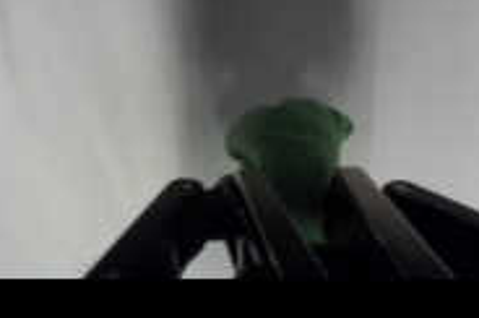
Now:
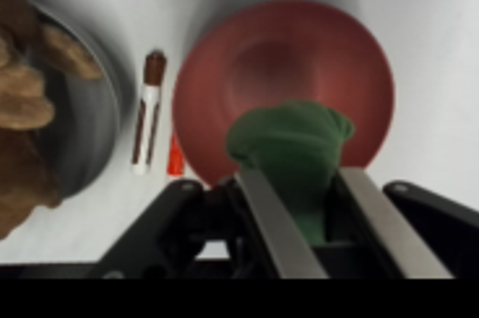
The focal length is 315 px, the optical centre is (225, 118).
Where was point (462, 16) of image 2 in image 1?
out of view
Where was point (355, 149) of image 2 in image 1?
out of view
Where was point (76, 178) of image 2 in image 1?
out of view
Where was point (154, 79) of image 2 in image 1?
out of view
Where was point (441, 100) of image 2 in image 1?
out of view
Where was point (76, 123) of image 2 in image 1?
out of view
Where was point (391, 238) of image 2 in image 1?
on the gripper
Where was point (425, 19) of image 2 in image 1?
out of view
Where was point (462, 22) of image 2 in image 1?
out of view
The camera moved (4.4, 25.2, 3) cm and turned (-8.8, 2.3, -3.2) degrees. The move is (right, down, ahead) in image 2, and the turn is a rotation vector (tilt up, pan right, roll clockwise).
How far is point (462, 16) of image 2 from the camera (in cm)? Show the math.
In image 1: out of view, so can't triangulate
Depth by eye ≈ 27.8 cm
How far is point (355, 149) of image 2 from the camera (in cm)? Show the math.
In image 1: out of view, so can't triangulate
Depth by eye ≈ 27.1 cm
